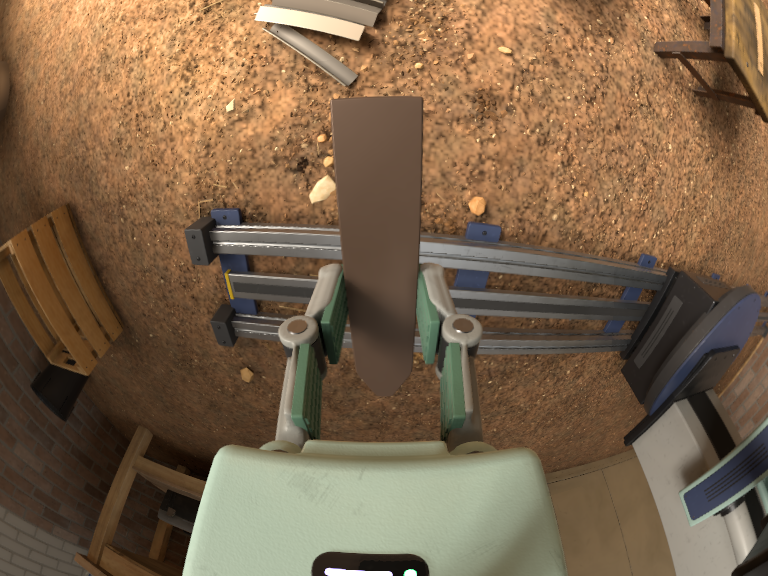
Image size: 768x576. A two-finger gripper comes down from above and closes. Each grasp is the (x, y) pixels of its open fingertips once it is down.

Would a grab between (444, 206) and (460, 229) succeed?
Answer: No

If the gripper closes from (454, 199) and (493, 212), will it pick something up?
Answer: Yes

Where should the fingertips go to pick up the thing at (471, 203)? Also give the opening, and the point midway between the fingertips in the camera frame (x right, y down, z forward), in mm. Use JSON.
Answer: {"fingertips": [[468, 191], [477, 217]], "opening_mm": 48, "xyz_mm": [144, -134, 445]}

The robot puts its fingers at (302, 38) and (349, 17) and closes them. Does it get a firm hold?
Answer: Yes

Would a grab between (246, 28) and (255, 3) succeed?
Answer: No

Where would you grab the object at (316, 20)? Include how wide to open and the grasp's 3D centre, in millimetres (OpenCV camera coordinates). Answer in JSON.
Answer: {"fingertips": [[304, 37], [315, 11]], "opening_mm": 45, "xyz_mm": [-105, -373, 286]}

